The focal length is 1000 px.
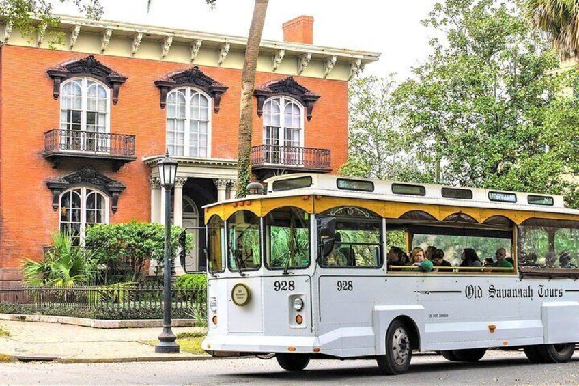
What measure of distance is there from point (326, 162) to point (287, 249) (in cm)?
2647

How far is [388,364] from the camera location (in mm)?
14859

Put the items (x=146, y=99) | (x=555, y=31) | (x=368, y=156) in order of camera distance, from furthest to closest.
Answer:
(x=368, y=156), (x=146, y=99), (x=555, y=31)

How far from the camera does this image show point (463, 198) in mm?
16781

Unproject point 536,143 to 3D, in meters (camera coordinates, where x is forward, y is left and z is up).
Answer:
(30.48, -7.51, 1.50)

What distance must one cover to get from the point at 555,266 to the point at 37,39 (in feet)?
77.1

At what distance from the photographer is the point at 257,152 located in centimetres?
3959

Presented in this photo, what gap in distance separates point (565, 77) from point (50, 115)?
1800 centimetres

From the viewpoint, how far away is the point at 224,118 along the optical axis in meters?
39.8

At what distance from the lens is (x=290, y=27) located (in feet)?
141

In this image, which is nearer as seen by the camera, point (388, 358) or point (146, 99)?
point (388, 358)

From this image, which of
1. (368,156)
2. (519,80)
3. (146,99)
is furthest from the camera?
(368,156)

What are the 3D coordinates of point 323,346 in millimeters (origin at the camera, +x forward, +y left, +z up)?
(13961, -480, -2131)

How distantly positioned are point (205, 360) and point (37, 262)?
1821 cm

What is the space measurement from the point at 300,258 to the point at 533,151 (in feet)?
59.5

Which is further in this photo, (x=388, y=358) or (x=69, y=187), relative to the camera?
(x=69, y=187)

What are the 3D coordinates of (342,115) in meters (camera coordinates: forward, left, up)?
(42.44, -2.24, 3.30)

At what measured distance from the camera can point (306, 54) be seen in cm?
4084

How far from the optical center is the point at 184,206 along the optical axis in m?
40.2

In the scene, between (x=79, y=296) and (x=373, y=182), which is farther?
(x=79, y=296)

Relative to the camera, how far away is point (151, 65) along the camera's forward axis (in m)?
38.4

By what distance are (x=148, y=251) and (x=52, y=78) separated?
7272 millimetres

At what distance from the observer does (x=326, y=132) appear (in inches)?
1650
